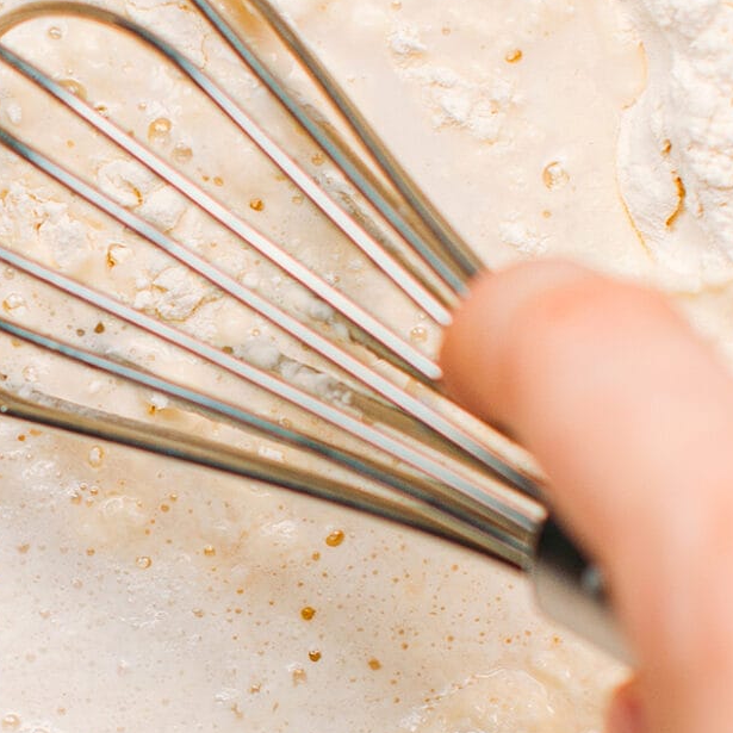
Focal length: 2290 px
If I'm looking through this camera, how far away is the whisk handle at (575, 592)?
0.247 m
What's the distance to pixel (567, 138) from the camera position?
0.360 m
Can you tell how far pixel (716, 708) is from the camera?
0.215 m
